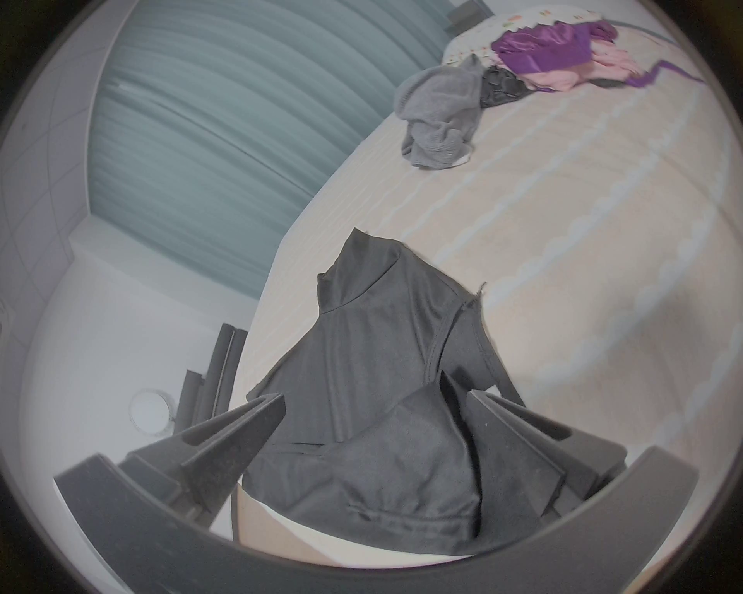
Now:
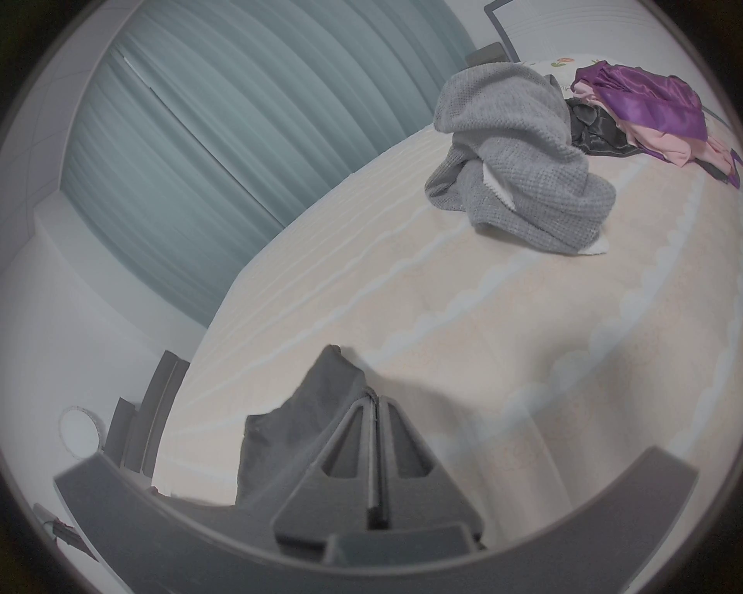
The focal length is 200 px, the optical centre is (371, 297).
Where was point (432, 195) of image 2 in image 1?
[404, 154]
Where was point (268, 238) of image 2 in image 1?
[300, 206]
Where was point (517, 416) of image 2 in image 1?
[418, 224]
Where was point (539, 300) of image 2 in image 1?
[433, 188]
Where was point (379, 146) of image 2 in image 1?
[380, 111]
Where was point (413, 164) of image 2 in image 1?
[402, 131]
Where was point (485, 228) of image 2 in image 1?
[418, 166]
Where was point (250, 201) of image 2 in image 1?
[278, 179]
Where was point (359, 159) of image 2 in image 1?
[366, 124]
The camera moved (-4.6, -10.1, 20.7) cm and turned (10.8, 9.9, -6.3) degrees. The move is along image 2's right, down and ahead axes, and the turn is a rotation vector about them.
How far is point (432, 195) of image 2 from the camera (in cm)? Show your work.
Same point in image 1: (404, 154)
Lens distortion: too large to triangulate
Estimated depth: about 22.8 cm
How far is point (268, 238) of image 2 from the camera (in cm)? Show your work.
Same point in image 1: (300, 206)
Lens distortion: too large to triangulate
Estimated depth: about 132.3 cm
